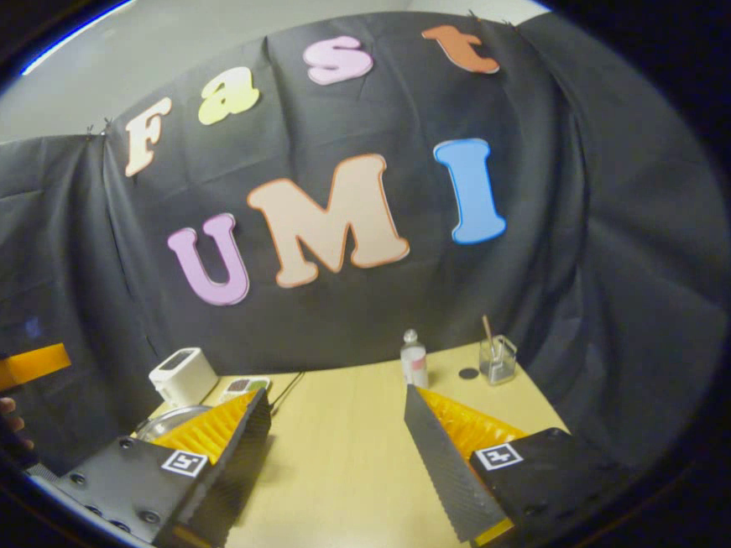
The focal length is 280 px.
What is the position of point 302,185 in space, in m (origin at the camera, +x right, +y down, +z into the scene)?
(-0.164, -0.271, 0.678)

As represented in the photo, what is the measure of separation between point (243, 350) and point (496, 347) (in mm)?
779

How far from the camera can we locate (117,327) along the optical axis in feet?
2.226

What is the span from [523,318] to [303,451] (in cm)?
75.6

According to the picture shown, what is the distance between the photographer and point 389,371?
2.458 ft

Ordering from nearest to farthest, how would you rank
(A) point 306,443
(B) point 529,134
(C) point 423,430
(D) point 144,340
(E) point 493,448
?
(E) point 493,448 → (C) point 423,430 → (A) point 306,443 → (B) point 529,134 → (D) point 144,340

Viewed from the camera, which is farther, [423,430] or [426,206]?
[426,206]

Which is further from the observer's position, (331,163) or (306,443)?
(331,163)

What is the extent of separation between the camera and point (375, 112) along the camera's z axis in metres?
0.625

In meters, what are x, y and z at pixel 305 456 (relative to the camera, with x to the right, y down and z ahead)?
(-0.117, 0.454, 0.455)

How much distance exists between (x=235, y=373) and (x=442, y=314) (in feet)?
2.466

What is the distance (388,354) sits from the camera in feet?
2.642

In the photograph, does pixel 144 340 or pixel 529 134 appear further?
pixel 144 340

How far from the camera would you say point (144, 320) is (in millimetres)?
786

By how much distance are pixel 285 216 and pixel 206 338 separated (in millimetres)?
566

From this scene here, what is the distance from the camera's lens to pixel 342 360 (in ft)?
2.675

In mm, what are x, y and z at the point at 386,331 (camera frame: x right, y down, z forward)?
(64, 191, 780)

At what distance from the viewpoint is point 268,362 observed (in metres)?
0.826

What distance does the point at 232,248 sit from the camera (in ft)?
2.369

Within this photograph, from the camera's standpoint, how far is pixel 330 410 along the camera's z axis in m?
0.610

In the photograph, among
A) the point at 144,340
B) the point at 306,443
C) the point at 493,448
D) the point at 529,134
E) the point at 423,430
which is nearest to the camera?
the point at 493,448

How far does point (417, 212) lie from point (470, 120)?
1.188 ft

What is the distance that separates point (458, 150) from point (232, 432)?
778 millimetres
